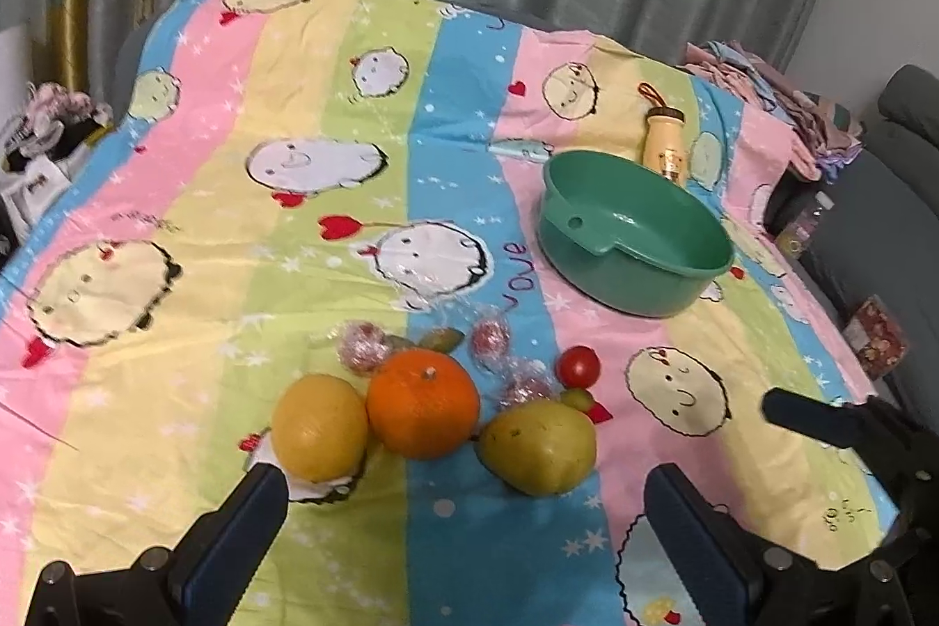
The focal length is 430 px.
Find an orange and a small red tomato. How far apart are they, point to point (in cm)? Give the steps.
Orange: pixel (421, 404), depth ≈ 22.0 cm
Small red tomato: pixel (575, 369), depth ≈ 29.1 cm
Offset in the image plane ≈ 10.0 cm
Depth offset = 29.1 - 22.0 = 7.1 cm
Distance = √(offset in the image plane² + depth offset²) = √(10.0² + 7.1²) = 12.3 cm
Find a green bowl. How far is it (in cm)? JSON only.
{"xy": [634, 255], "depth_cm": 30.7}
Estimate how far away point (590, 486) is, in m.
0.248
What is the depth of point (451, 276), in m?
0.357
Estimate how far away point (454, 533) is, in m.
0.212
